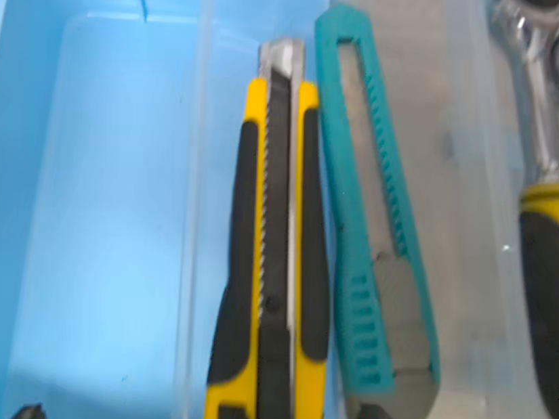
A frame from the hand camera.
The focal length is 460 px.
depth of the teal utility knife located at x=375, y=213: 17.9 cm
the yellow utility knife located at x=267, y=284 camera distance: 16.2 cm
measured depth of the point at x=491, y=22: 16.6 cm
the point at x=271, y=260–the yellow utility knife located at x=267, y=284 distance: 0.8 cm
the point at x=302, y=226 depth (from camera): 16.8 cm
